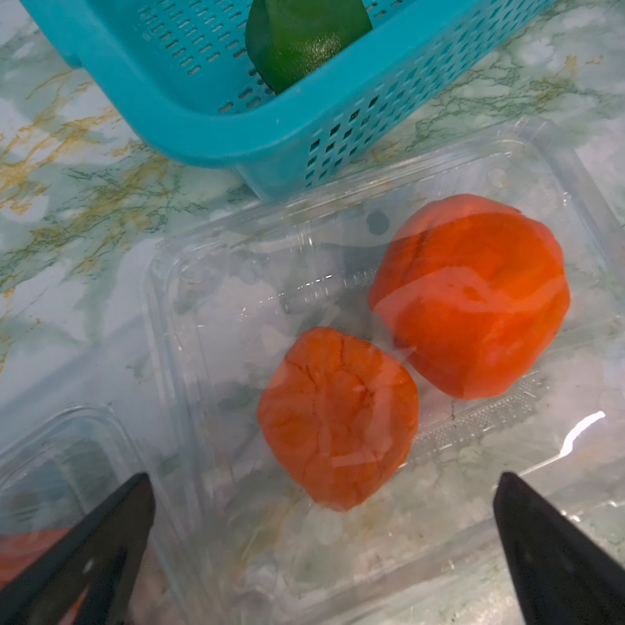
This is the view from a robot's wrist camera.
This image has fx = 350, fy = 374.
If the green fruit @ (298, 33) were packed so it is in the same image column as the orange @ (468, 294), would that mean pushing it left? No.
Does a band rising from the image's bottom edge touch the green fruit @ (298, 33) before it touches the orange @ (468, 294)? No.
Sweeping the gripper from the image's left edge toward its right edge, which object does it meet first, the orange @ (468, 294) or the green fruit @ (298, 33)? The green fruit.
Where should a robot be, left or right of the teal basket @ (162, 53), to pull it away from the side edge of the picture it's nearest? Right.
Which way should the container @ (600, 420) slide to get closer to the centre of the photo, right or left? Left.
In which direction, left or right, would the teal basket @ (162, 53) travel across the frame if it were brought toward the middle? Right.
